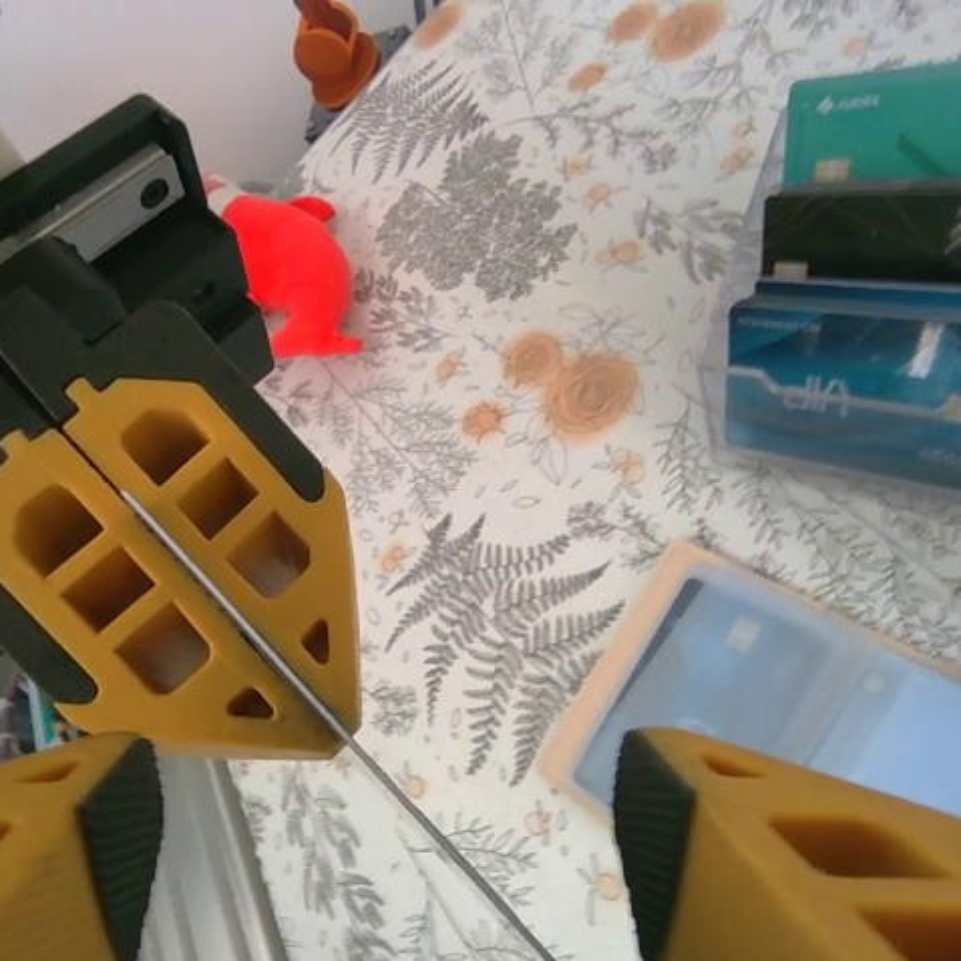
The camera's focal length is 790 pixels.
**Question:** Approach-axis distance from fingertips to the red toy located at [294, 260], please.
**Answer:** Approx. 16.3in

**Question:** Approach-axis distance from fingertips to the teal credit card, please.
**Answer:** Approx. 8.0in

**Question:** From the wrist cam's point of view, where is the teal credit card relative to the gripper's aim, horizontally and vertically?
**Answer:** 6.8in to the right; 2.5in up

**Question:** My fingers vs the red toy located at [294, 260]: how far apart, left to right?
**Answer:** 2.1in to the left

